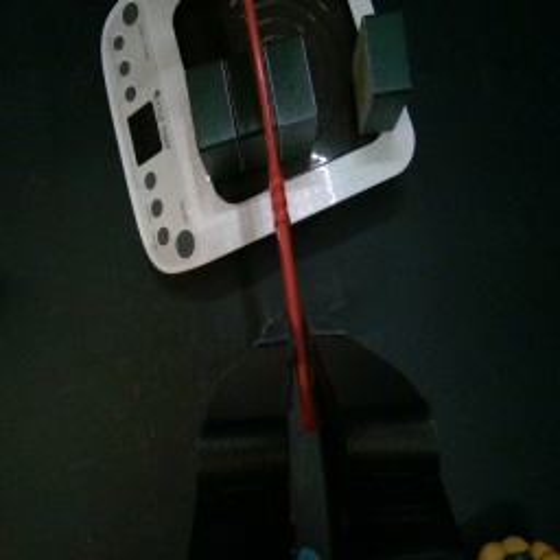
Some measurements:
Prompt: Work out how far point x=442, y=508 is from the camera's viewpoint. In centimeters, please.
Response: 6.8 centimeters

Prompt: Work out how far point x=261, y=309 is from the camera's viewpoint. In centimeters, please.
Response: 22.6 centimeters

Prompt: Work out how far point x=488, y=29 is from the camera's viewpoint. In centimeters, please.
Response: 25.7 centimeters

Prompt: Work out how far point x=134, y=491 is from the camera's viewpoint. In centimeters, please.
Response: 21.0 centimeters

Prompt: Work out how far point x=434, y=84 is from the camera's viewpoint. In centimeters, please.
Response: 25.0 centimeters

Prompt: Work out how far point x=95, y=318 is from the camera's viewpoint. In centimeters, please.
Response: 22.5 centimeters

